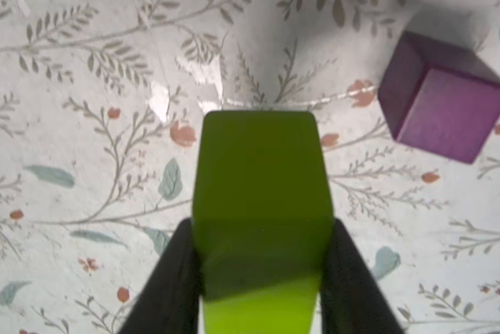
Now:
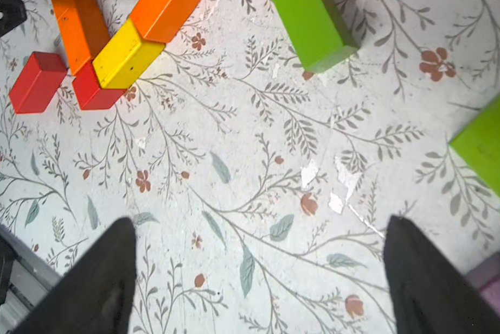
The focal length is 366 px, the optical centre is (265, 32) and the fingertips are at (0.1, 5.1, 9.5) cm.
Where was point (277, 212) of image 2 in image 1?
[154, 169]
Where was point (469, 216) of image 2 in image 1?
[359, 15]
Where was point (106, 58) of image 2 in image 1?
out of view
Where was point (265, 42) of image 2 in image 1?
out of view
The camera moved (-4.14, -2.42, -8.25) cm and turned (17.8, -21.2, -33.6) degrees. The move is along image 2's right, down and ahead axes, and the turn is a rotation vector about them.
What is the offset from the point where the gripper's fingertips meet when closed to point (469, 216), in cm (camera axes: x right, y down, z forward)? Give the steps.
Same point in image 1: (359, 15)
Lens distortion: small, but non-square pixels can throw off triangulation
Depth ≈ 19.4 cm
Right of the camera ≈ 10.9 cm
Down from the camera ≈ 9.1 cm
Offset = (right, down, depth) - fingertips = (10.9, 9.1, 19.4) - (0.1, 5.1, 9.5) = (10.8, 4.0, 9.9) cm
Is that point where the fingertips would close? no
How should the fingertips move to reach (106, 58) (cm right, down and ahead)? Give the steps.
Same point in image 1: out of view, so can't triangulate
Depth ≈ 31.5 cm
Right of the camera = (x - centre x) · depth / focal length = (106 - 265) · 31.5 / 366 = -13.7 cm
Down from the camera = (y - centre y) · depth / focal length = (58 - 32) · 31.5 / 366 = 2.2 cm
Offset = (right, down, depth) - fingertips = (-13.7, 2.2, 31.5) - (0.1, 5.1, 9.5) = (-13.8, -2.9, 22.0) cm
Is that point where the fingertips would close? no
